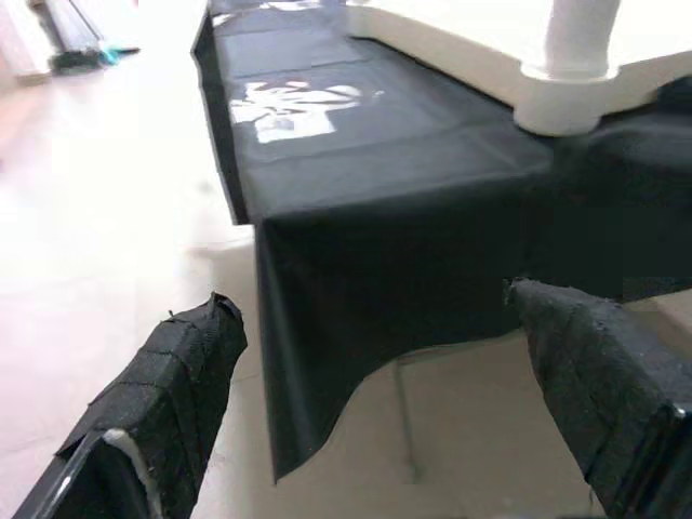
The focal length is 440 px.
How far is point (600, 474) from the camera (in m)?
0.072
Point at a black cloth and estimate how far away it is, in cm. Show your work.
Location: (400, 197)
Edges: (256, 237), (558, 183)
Size in the image = sqrt((558 - 256)**2 + (237 - 183)**2) = 307 px
Actual size ~ 16.9 cm
Distance from the camera = focal length * actual size / size in the image = 440 * 16.9 / 307 = 24.2 cm
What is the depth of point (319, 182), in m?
0.244
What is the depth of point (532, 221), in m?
0.251
